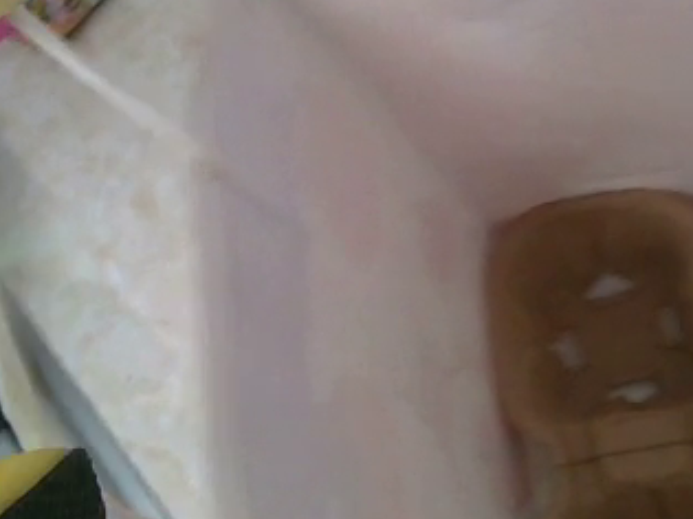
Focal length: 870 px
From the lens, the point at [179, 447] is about 18.9 in away.
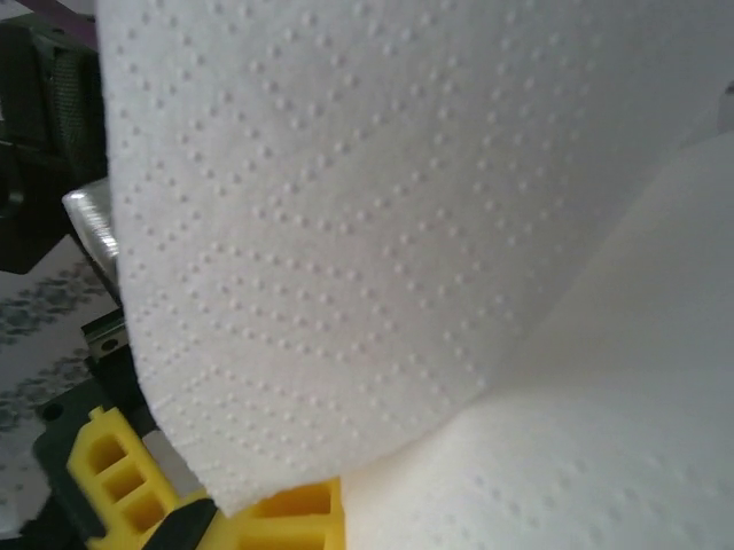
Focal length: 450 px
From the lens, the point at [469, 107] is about 2.0 in away.
